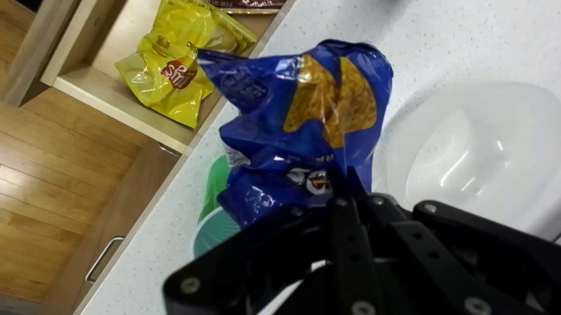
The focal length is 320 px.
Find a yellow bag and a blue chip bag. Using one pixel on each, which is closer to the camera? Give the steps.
Yellow bag: at (168, 82), depth ≈ 42.9 cm
Blue chip bag: at (310, 96), depth ≈ 13.1 cm
Depths: 13.1 < 42.9
Answer: blue chip bag
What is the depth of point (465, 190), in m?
0.469
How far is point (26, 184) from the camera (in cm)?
119.4
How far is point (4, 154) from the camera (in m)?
1.129
